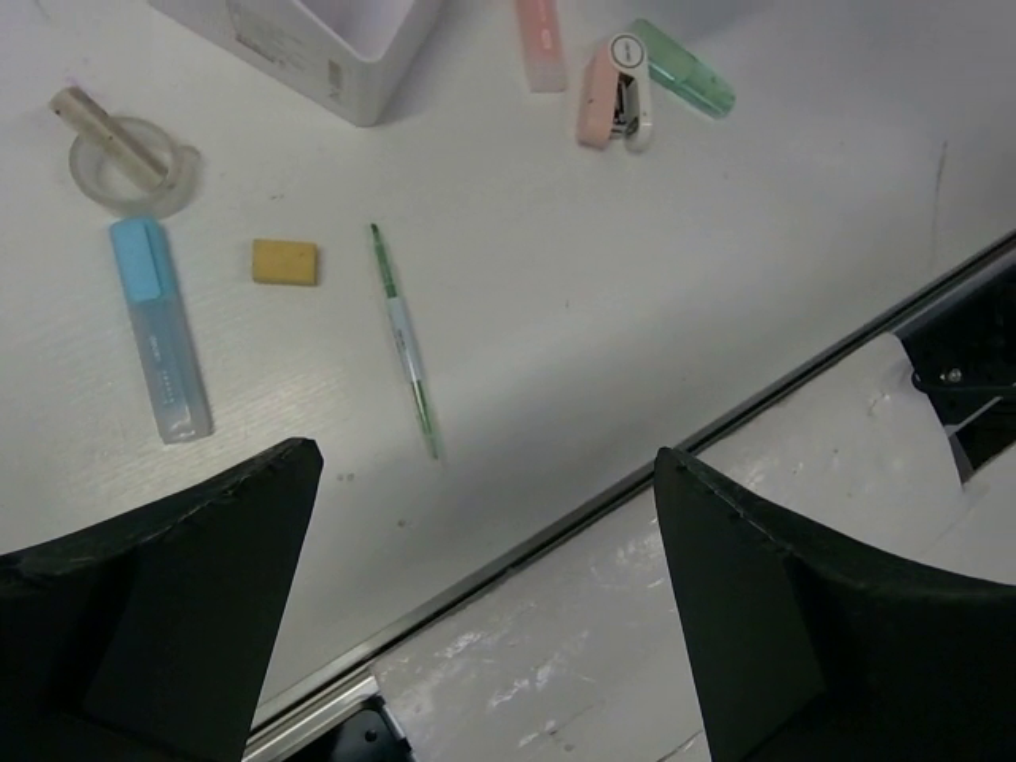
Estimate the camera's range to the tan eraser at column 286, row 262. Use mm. Maybe 333 millimeters.
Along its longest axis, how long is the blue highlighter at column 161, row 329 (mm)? Roughly 116 millimeters at its longest.
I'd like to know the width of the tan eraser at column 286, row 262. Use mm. Best guess: 23 millimeters.
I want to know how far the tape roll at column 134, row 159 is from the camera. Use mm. 302 millimeters or so.
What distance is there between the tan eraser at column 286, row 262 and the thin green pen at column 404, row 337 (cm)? The distance is about 7.4 centimeters.
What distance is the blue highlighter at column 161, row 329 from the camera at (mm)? Close to 315 millimeters.
